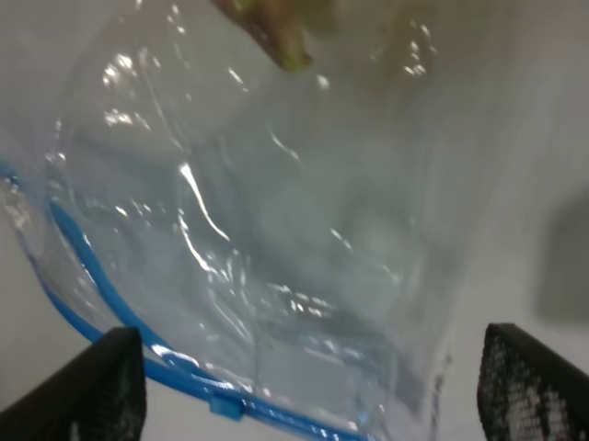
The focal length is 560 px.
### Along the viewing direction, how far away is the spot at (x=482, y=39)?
6.0 inches.

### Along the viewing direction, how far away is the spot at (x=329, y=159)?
7.4 inches.

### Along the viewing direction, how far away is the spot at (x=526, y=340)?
4.3 inches.

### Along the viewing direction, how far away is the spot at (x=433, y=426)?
7.0 inches.

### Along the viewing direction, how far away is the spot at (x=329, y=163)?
7.4 inches.

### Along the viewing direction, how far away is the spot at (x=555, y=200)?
5.7 inches.

